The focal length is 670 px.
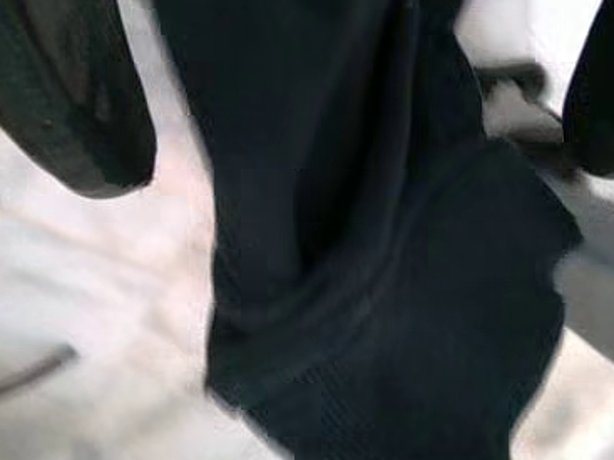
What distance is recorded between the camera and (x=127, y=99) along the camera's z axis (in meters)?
0.092

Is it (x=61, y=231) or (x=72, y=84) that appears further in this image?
(x=61, y=231)

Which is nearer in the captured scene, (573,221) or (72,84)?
(72,84)

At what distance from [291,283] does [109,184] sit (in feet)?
0.132

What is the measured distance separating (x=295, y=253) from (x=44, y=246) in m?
0.960

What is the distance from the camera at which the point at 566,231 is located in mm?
212

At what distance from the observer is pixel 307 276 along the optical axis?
12.3 centimetres

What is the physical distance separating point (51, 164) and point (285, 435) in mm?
90

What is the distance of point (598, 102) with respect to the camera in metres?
0.091

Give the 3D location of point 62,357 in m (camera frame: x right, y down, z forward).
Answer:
(-0.396, 0.206, 1.102)

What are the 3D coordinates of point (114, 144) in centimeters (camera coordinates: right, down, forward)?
(-2.5, -1.1, 8.8)

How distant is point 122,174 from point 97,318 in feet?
3.355

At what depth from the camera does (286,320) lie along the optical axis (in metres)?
0.125

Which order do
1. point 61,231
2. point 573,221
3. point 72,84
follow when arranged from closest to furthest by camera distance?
point 72,84, point 573,221, point 61,231

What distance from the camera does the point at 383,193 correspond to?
12.6cm

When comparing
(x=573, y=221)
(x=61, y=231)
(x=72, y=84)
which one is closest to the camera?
(x=72, y=84)

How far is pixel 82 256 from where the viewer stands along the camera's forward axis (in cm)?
100.6

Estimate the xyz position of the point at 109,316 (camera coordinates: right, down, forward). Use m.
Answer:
(-0.309, 0.136, 1.060)

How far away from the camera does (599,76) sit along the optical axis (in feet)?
0.293

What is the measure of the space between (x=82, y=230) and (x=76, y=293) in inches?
4.52

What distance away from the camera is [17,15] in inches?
2.38

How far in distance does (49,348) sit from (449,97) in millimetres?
1049
